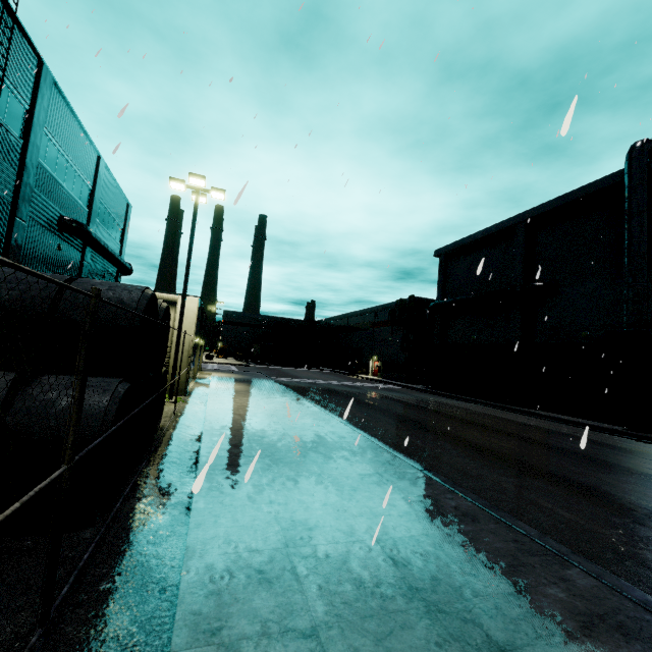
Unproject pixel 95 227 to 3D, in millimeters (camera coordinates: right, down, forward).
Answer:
(-16877, -7190, 23844)

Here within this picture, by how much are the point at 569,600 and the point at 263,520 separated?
12.8 feet

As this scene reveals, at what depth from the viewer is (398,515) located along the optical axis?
5.41 m

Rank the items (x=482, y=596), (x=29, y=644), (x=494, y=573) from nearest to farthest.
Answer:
1. (x=29, y=644)
2. (x=482, y=596)
3. (x=494, y=573)

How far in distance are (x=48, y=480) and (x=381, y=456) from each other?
24.2 ft

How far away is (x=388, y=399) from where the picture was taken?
939 inches

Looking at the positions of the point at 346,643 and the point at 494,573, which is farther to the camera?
the point at 494,573

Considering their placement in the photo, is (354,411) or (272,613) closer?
(272,613)

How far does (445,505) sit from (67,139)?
25286 mm

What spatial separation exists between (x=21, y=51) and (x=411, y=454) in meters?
22.6

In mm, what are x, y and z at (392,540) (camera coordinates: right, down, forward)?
(951, 3058, 4648)

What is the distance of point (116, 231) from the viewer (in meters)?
28.8

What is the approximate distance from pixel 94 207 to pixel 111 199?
4.29m

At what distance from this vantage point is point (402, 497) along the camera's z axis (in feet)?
20.2

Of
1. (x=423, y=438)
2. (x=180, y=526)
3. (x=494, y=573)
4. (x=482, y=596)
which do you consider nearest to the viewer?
(x=482, y=596)

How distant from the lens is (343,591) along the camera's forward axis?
3549 mm

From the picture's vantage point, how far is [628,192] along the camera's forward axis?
18.8m

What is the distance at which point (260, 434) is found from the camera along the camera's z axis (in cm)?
978

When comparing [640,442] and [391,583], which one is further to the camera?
[640,442]

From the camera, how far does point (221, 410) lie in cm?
1297

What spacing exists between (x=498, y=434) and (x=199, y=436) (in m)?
12.6

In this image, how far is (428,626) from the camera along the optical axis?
10.4 feet

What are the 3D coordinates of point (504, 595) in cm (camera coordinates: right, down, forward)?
(204, 307, 372)
